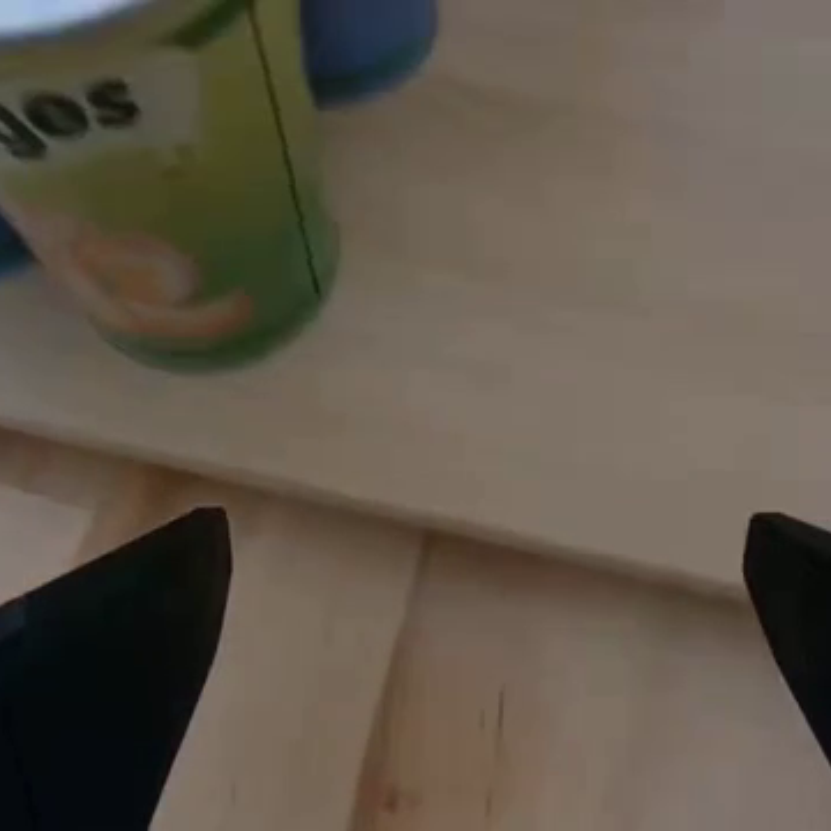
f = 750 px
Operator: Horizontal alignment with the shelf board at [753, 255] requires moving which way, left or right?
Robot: Right
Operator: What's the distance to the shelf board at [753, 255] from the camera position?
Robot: Approximately 20.9 centimetres
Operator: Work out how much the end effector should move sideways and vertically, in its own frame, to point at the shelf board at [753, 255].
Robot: 7.9 centimetres to the right, 2.8 centimetres up
